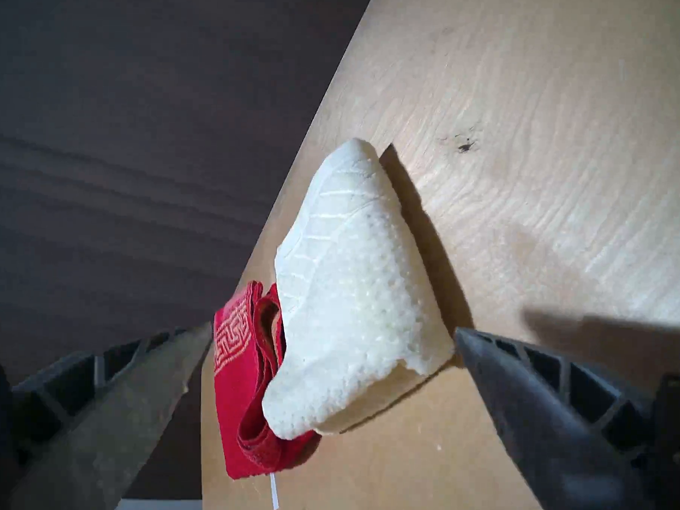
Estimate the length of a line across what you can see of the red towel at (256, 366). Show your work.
Physical size ≈ 18.2 cm
Endpoints: (243, 289), (274, 471)
Size in pixels = √((274 - 243)² + (471 - 289)²) = 185 px
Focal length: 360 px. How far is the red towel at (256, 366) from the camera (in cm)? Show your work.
Distance = focal length · physical size / size in pixels = 360 · 18.2 / 185 = 35.4 cm
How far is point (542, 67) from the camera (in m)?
0.19
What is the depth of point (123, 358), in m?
0.08
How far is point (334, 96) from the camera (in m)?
0.44
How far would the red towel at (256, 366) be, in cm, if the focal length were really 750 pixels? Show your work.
Distance = focal length · physical size / size in pixels = 750 · 18.2 / 185 = 73.8 cm
